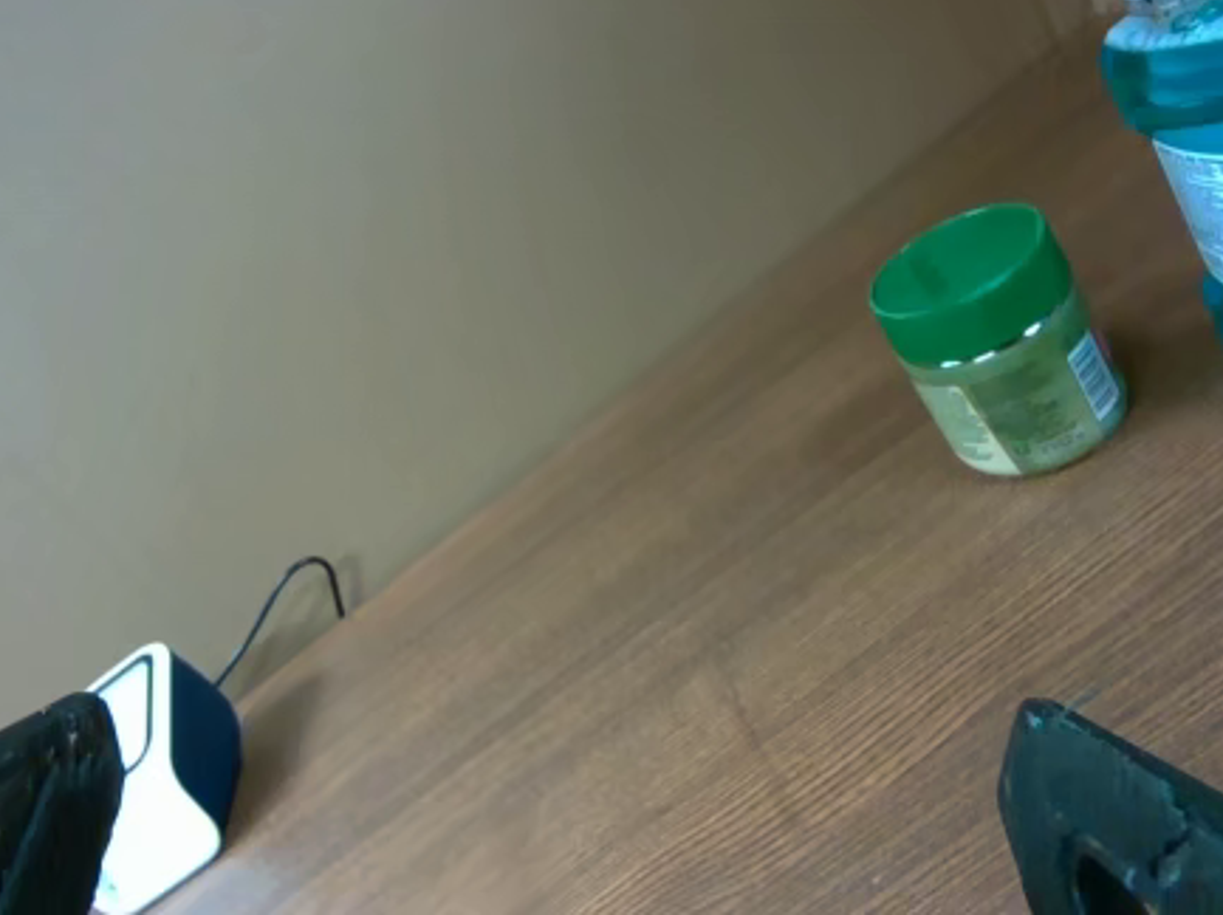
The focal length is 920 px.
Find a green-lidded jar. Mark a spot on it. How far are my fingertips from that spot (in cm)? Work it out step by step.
Where the fingertips would meet: at (559, 740), depth: about 9.5 cm
Green-lidded jar: at (975, 297), depth: about 31.0 cm
Ahead = object depth - fingertip depth = 31.0 - 9.5 = 21.5 cm
Right of the fingertips: about 14.1 cm
Down from the fingertips: about -7.1 cm
Distance = sqrt(ahead^2 + right^2 + down^2) = sqrt(21.5^2 + 14.1^2 + (-7.1)^2) = 26.7 cm
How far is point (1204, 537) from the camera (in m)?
0.280
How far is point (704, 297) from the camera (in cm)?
64.7
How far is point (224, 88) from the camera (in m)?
0.550
